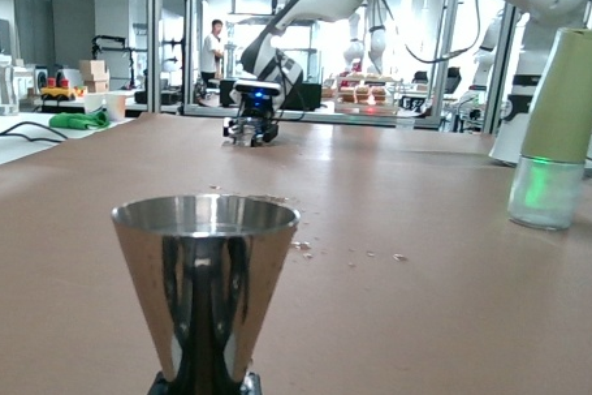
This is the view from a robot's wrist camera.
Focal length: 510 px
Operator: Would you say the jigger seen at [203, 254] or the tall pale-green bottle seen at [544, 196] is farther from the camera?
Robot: It would be the tall pale-green bottle.
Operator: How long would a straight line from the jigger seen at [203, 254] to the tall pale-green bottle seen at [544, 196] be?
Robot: I get 62.9 centimetres.
